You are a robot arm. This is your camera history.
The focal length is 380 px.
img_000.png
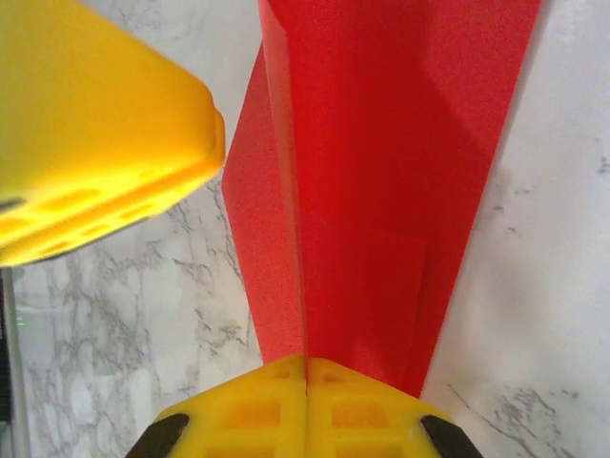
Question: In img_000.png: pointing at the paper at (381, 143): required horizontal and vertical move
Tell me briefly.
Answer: 2 cm right and 5 cm up to line up with the paper at (381, 143).

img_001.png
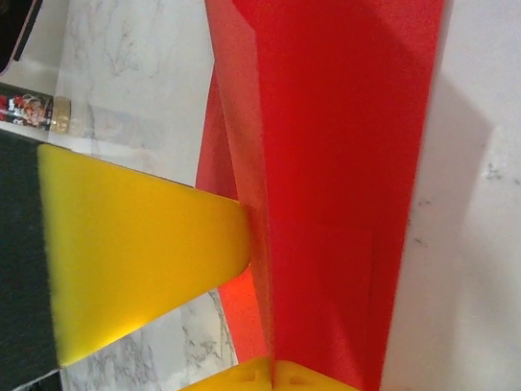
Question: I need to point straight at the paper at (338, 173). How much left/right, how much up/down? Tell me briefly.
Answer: Move 2 cm right and 5 cm up.

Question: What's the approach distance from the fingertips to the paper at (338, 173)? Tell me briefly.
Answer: 2 cm more.

